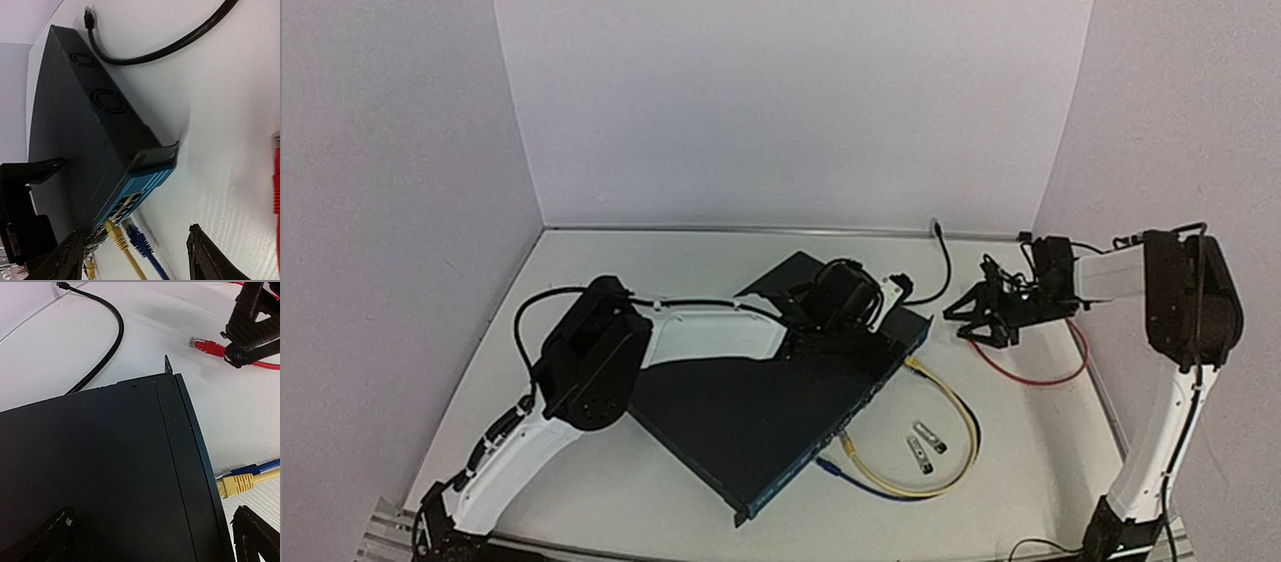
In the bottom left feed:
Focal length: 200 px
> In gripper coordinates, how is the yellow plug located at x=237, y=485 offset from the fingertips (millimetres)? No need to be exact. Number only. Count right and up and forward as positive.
+52, +0, +24
